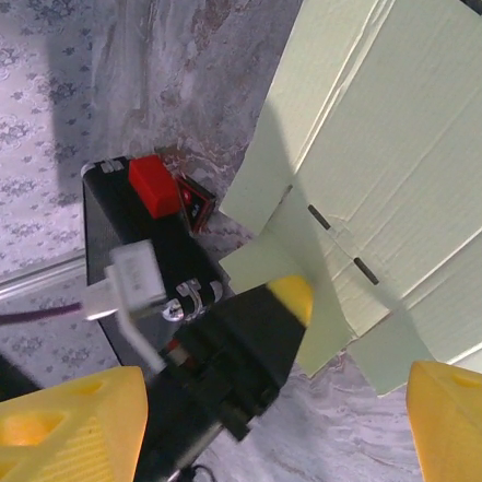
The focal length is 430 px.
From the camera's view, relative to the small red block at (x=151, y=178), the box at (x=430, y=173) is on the right.
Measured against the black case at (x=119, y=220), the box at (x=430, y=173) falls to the right in the image.
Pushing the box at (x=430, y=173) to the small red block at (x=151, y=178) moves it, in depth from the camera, farther
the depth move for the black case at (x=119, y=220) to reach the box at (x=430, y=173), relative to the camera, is closer
